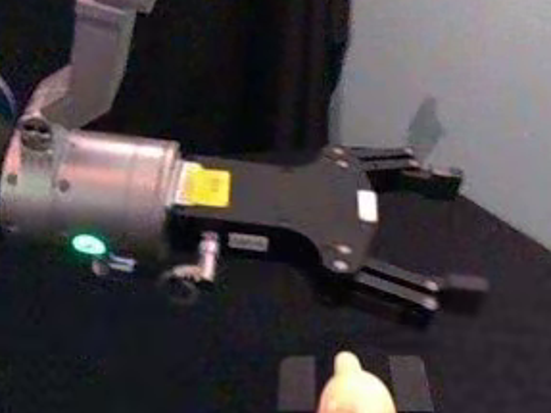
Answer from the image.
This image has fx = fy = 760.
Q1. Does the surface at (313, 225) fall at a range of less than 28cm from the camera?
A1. nope

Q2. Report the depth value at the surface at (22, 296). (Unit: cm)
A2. roughly 54.4cm

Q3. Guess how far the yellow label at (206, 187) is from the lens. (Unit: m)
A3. roughly 0.363m

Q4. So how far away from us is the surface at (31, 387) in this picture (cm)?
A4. roughly 44.8cm

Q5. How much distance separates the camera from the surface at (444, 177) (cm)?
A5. roughly 39.3cm

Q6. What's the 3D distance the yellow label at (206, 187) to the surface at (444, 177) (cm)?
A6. roughly 12.5cm

